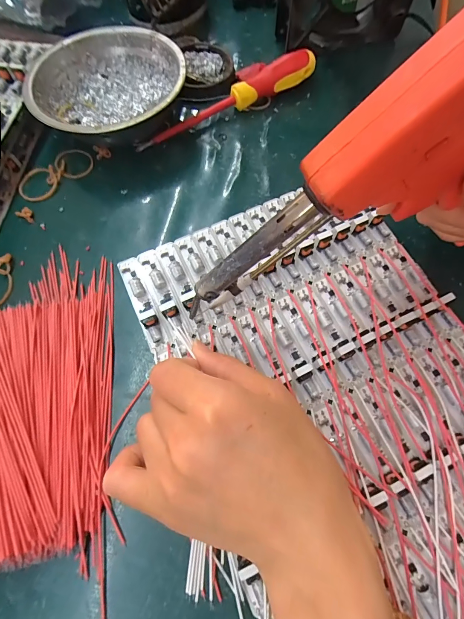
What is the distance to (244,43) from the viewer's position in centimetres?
32.7

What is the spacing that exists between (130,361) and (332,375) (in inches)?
5.20

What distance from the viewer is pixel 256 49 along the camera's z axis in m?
0.329

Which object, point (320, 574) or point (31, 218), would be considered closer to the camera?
point (320, 574)

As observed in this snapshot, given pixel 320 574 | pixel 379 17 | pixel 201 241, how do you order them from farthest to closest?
pixel 379 17
pixel 201 241
pixel 320 574

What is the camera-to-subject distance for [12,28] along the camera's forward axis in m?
0.321

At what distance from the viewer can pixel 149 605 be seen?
163mm

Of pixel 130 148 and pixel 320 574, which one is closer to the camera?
pixel 320 574

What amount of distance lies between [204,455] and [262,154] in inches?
9.49

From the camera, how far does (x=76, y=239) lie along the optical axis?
0.243 meters

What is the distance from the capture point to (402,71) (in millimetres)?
115

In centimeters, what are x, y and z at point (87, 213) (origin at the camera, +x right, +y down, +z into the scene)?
(-11.6, -7.7, 25.3)

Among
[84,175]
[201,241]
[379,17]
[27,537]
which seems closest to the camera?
[27,537]

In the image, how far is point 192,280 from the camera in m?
0.227

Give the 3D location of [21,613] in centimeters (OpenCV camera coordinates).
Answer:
(-10.8, 15.6, 16.2)

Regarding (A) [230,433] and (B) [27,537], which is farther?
(B) [27,537]

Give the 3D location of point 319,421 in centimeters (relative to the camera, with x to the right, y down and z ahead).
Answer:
(5.3, 6.8, 19.2)

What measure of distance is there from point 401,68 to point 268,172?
15.3cm

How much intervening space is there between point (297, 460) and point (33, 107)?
30.4 centimetres

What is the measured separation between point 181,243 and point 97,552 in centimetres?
19.6

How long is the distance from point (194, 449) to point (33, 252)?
0.205 meters

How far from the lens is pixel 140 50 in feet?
0.944

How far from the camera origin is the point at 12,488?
167 mm
